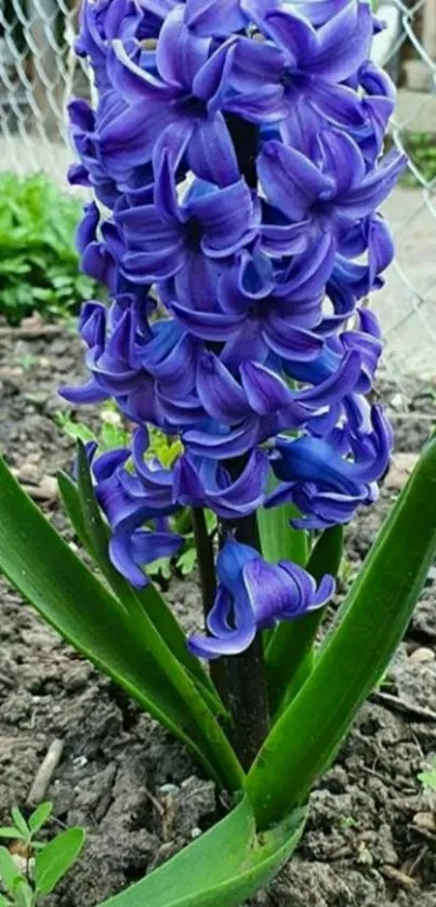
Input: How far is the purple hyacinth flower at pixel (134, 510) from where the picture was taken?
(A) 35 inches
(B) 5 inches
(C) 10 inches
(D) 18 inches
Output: D
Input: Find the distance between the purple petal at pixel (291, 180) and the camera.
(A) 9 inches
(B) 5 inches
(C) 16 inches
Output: C
